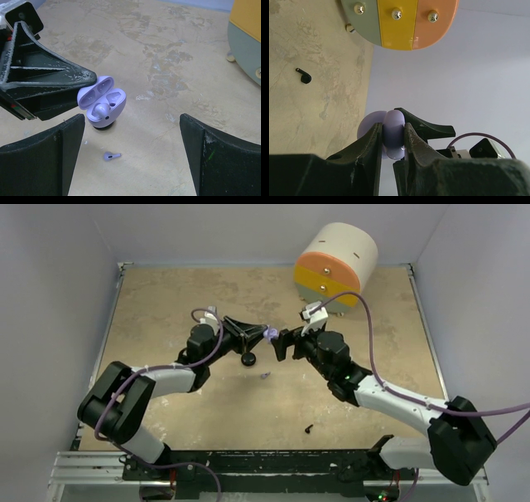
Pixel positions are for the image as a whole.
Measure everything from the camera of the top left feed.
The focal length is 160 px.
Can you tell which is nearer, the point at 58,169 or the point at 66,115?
the point at 58,169

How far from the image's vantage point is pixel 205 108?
1.063 feet

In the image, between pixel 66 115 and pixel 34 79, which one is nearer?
pixel 34 79

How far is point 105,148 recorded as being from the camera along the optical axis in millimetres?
321

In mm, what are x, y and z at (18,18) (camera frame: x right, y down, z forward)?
(-152, -108, 209)

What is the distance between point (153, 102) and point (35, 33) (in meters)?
0.244

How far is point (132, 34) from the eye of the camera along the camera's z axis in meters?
0.453

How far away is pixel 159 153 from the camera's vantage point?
0.300m

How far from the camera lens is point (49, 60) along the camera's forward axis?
171mm

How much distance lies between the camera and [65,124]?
0.368 ft

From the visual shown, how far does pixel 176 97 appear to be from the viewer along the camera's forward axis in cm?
34.6

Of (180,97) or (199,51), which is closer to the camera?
(180,97)

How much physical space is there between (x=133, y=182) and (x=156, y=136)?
9.4cm

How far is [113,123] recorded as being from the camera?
34.2 centimetres

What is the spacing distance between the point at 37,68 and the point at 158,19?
0.405 metres

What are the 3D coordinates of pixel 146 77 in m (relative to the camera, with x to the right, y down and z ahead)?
(0.032, -0.054, 0.381)

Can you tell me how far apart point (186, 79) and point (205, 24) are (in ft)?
0.615
